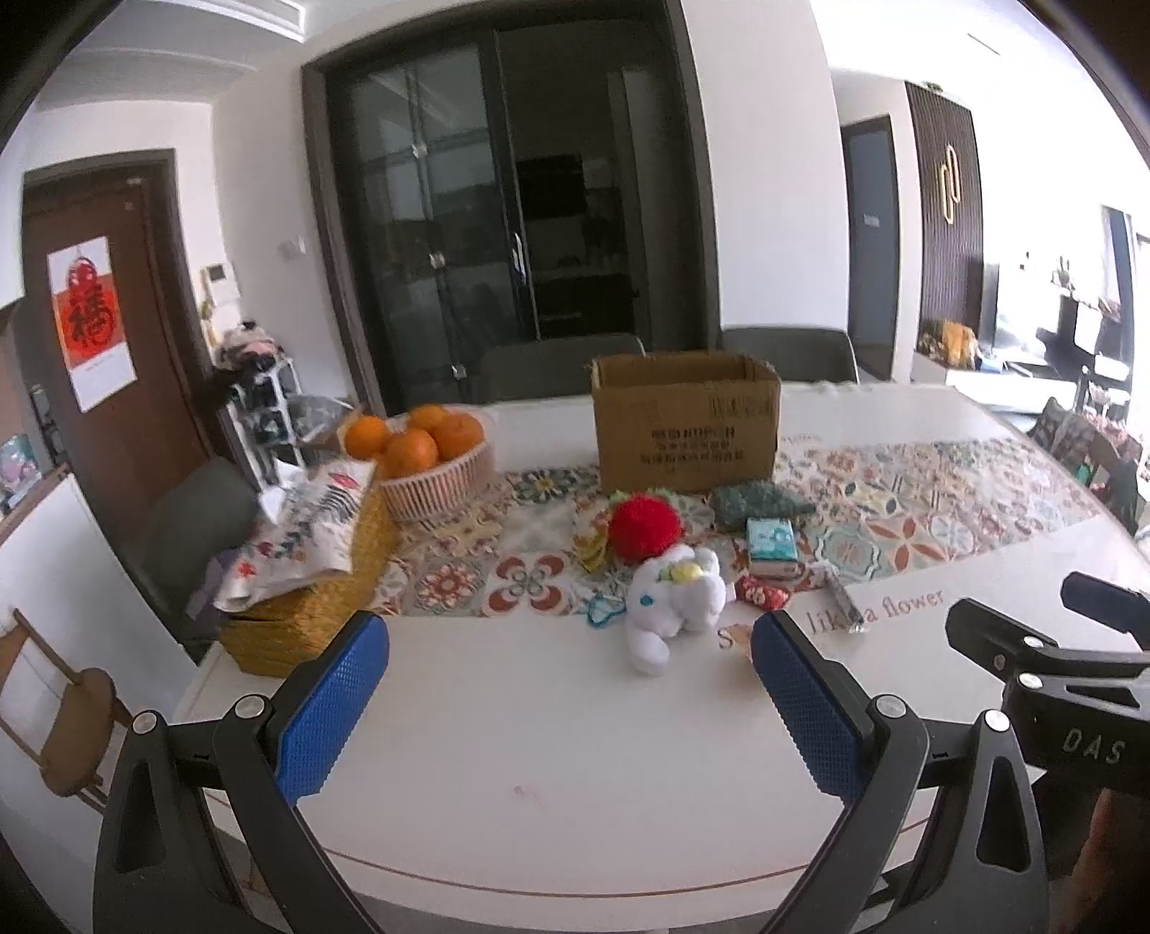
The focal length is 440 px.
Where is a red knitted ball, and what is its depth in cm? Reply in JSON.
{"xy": [645, 528], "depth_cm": 44.4}
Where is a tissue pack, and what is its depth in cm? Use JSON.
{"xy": [771, 539], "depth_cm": 43.7}
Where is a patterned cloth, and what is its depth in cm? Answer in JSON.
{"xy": [315, 567], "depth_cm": 32.4}
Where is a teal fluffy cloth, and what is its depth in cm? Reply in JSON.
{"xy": [755, 503], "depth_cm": 49.6}
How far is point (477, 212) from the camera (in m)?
1.483
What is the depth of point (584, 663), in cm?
37.5
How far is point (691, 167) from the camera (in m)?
1.320
